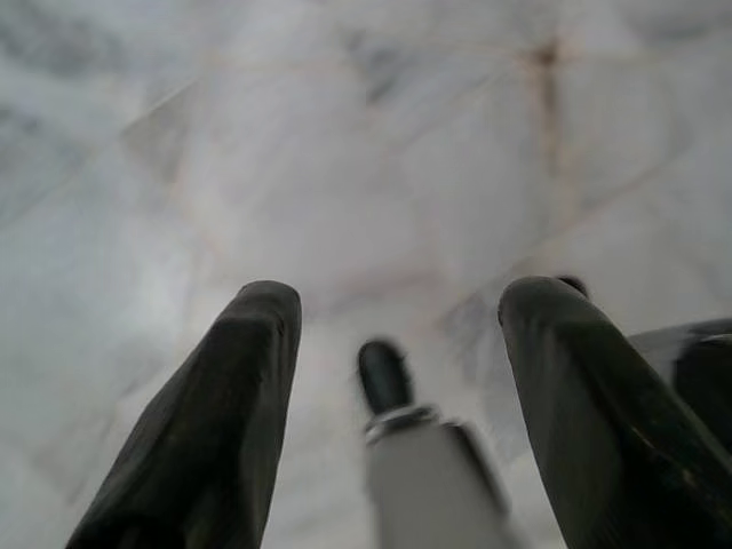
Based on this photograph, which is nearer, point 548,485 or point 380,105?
point 548,485

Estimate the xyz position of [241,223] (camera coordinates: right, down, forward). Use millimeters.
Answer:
(-167, -65, 612)

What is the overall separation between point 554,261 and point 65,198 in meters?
0.65

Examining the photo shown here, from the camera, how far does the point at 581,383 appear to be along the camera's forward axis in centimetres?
6.5

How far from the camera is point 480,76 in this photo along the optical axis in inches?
24.34

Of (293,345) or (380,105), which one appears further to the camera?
(380,105)

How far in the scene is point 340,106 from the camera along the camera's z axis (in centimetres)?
61.5

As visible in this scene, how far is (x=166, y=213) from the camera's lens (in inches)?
23.94

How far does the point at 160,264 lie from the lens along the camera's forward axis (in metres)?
0.61

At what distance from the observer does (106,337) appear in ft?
2.01

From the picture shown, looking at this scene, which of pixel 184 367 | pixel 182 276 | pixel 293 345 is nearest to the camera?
pixel 184 367

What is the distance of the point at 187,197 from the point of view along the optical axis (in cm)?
60.8

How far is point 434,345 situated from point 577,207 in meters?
0.27

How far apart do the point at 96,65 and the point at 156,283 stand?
0.29 m

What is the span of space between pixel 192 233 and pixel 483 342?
1.356ft

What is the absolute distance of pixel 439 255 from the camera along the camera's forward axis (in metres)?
0.63

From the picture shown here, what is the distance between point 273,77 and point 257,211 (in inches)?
6.96

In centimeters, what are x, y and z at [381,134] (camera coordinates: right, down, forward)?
(1.5, -18.4, 61.9)

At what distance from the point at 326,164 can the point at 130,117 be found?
10.32 inches

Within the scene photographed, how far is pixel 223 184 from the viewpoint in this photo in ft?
2.00

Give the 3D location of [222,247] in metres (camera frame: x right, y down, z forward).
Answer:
(-0.192, -0.033, 0.609)

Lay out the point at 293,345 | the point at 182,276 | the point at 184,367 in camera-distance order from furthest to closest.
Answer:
the point at 182,276 > the point at 293,345 > the point at 184,367

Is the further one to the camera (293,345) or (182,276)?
(182,276)
